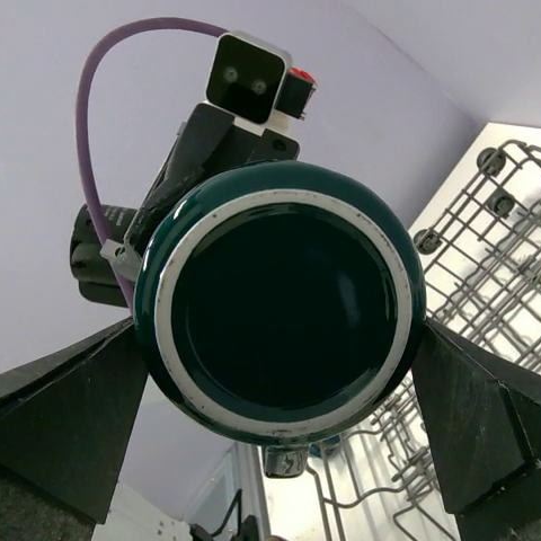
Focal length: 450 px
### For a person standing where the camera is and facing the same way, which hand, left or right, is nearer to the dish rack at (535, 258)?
right

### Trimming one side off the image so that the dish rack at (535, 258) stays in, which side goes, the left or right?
left

